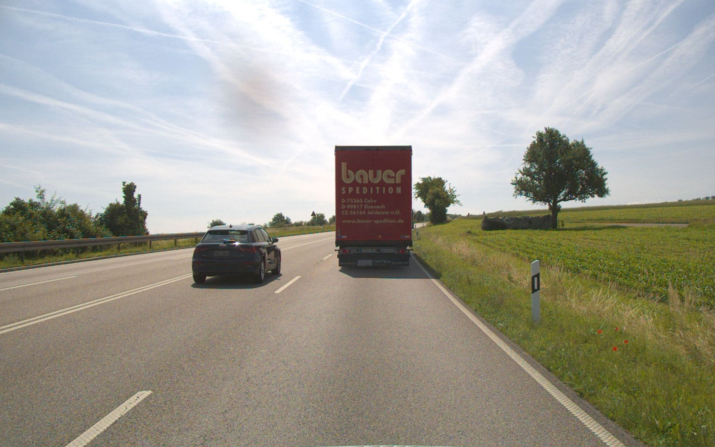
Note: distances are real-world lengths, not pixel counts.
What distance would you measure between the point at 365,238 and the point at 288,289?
6058 mm

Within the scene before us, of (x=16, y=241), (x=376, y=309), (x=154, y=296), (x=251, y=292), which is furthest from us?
(x=16, y=241)

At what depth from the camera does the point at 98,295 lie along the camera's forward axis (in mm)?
12853

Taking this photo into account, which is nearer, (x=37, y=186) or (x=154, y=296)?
(x=154, y=296)

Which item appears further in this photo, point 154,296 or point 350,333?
point 154,296

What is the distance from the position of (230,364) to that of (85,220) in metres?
28.5

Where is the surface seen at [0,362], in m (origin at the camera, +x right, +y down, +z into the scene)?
(-4.00, 1.49, 6.88)

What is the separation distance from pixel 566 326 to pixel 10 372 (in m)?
7.18

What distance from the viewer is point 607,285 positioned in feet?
62.6

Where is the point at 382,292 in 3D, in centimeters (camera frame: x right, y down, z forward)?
(56, 146, 1343)

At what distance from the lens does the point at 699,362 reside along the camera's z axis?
7.50m

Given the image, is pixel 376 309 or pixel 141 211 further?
pixel 141 211

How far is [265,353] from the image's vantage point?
7.15 m

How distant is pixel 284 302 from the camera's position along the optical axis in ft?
38.6

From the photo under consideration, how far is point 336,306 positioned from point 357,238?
8534 millimetres

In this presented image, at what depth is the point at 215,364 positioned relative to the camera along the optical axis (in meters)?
6.64

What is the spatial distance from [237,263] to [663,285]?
520 inches

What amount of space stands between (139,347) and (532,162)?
73192 mm

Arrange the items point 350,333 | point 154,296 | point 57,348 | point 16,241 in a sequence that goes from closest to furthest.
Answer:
point 57,348
point 350,333
point 154,296
point 16,241

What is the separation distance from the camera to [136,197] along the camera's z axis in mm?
38231

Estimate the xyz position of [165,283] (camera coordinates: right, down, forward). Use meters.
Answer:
(-4.81, 1.44, 15.31)

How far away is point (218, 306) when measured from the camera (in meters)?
11.2

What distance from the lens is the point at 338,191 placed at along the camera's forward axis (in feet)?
65.1
